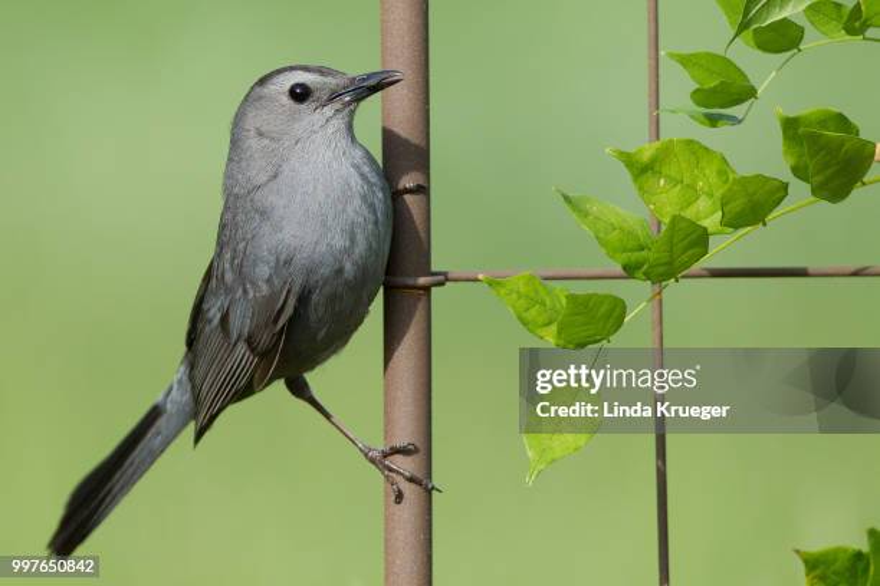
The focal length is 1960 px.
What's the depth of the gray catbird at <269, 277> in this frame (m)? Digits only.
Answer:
0.699
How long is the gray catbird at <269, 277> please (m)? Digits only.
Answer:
0.205
